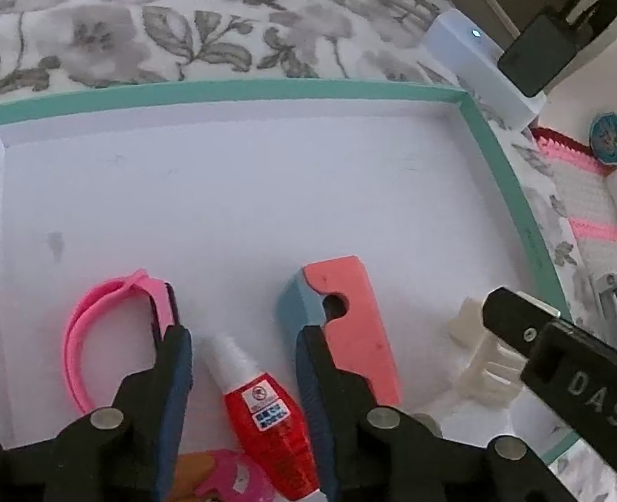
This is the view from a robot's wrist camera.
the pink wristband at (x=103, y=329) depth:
16.2 cm
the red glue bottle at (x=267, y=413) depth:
15.4 cm
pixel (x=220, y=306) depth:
18.4 cm
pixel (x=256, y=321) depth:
18.7 cm
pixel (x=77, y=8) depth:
21.2 cm
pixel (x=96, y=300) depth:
15.4 cm
